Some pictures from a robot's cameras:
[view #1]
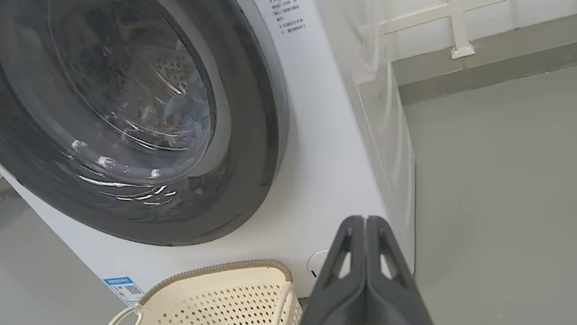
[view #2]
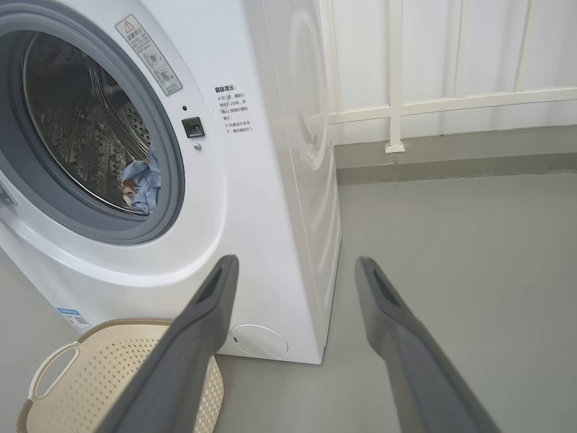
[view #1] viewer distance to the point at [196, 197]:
21.5 in.
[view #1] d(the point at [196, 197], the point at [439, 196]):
19.4 in.
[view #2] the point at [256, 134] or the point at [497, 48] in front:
The point at [256, 134].
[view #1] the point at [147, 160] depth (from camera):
24.9 in.
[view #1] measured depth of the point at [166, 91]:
25.8 in.
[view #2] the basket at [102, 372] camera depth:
21.6 in.
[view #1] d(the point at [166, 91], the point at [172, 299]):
13.6 in.
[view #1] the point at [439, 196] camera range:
30.6 in.
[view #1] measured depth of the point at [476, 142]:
34.9 in.
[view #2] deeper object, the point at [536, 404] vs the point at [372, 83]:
The point at [372, 83].
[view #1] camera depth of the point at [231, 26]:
15.2 in.
